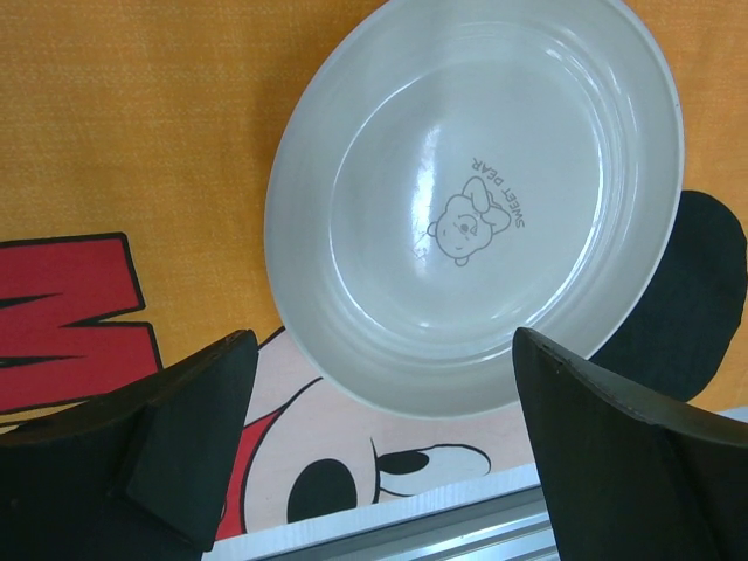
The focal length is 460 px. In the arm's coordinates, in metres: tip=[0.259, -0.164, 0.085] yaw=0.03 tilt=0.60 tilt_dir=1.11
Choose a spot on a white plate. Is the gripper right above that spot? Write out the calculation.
White plate: at (476, 180)
Spot straight below the gripper: (342, 280)
Error right in the image ≈ 0.064 m
Error up in the image ≈ 0.041 m
Image right, in the arm's axes = (cos(yaw), sin(yaw)) = (cos(0.03), sin(0.03)) = (1.000, 0.030)
Image up, in the arm's axes = (-sin(yaw), cos(yaw)) = (-0.030, 1.000)
Move = error right * image right + error up * image up = 0.064 * (1.000, 0.030) + 0.041 * (-0.030, 1.000) = (0.063, 0.043) m
New position = tip + move = (0.259, -0.164) + (0.063, 0.043) = (0.322, -0.121) m
Length of the move = sqrt(0.063^2 + 0.043^2) = 0.076 m
Lined up (within 0.02 m)? 0.076 >= 0.02, so no
